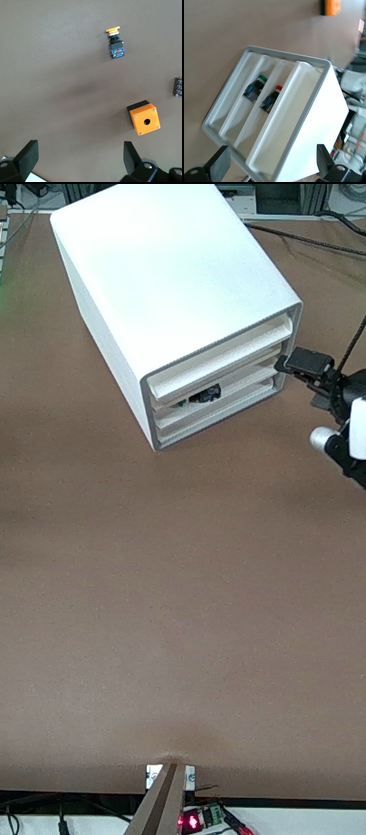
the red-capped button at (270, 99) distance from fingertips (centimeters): 22
